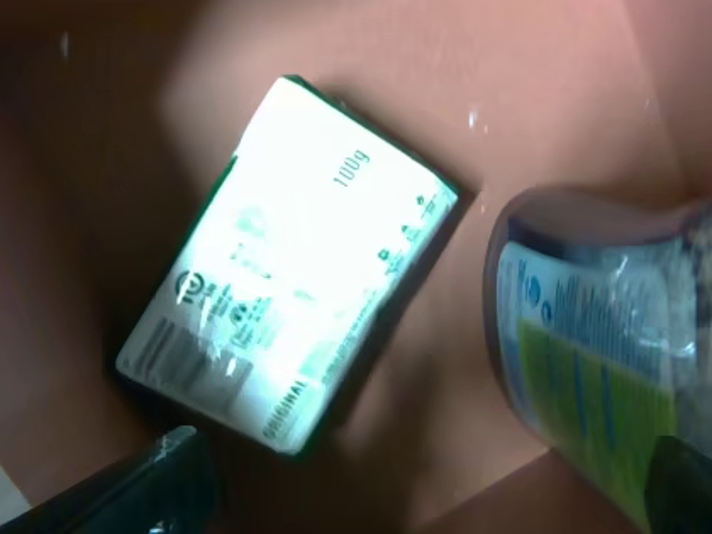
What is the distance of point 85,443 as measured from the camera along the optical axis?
0.131 meters

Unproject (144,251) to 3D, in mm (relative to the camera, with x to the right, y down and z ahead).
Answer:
(-60, -4, 167)

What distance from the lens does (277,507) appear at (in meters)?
0.180

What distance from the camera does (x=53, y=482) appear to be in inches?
4.57

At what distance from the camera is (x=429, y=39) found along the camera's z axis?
169 millimetres

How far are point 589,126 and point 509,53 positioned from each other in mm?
36

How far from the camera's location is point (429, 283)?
0.178 m

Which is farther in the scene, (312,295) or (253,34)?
(253,34)

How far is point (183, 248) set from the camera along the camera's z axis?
0.460ft

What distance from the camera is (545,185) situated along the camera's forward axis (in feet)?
0.583

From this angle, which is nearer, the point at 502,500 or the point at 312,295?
the point at 312,295

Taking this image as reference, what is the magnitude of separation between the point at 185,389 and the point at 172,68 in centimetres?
8.9

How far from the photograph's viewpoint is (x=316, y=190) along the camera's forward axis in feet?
0.459

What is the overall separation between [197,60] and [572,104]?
11.7 cm

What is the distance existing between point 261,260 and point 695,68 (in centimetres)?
13.9

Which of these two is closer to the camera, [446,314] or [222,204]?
[222,204]

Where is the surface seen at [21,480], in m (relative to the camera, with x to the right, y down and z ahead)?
(-0.062, 0.040, 0.109)

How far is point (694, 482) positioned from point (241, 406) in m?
0.107

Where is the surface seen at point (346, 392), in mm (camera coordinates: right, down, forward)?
(-2, 41, 179)

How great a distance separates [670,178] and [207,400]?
0.165 meters

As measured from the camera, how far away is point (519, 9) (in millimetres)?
170
